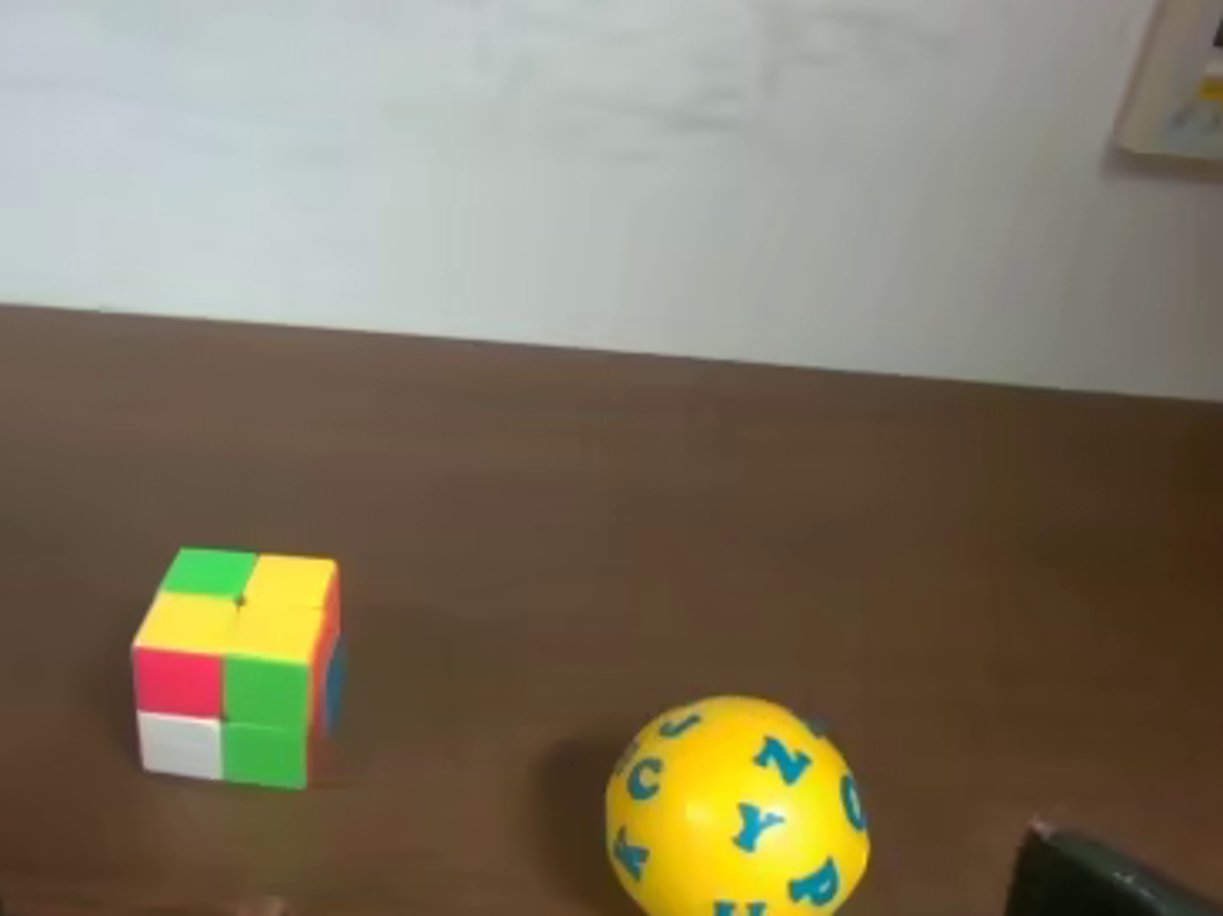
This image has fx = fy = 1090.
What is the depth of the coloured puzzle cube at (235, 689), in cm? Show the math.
Physical size ≈ 6.6 cm
Edge pixels: (229, 776), (246, 554)
Apparent size = √((246 − 229)² + (776 − 554)²) = 223 px
Depth = focal length × physical size ÷ apparent size = 1090 × 6.6 ÷ 223 = 32.3 cm
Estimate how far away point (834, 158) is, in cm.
57.4
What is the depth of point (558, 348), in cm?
62.6
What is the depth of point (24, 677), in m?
0.35
